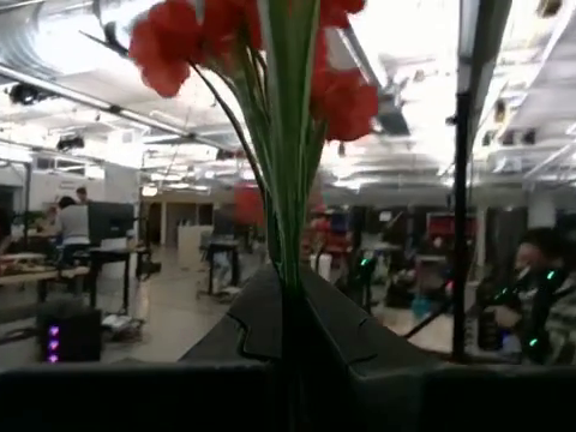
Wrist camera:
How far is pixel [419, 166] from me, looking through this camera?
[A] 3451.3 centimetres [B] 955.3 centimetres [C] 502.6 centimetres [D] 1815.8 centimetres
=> C
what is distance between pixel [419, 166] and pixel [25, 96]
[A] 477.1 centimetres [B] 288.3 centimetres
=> A
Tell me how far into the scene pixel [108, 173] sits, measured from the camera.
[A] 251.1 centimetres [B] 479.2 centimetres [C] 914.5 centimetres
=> B
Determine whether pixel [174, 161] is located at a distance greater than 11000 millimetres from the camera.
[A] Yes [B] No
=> B
